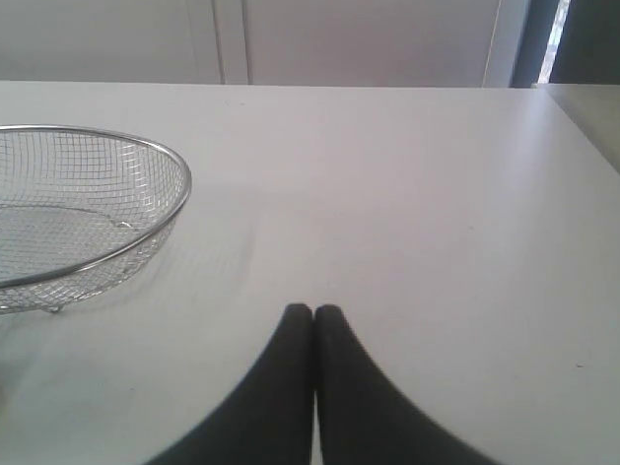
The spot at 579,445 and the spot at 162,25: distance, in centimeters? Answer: ~92 cm
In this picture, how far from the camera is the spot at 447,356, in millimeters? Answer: It's 316 mm away.
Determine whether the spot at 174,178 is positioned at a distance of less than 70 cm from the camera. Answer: yes
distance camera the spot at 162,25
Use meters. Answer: I'd say 0.91 m.
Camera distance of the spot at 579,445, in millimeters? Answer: About 268 mm from the camera.
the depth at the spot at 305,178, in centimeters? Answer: 50 cm or so.
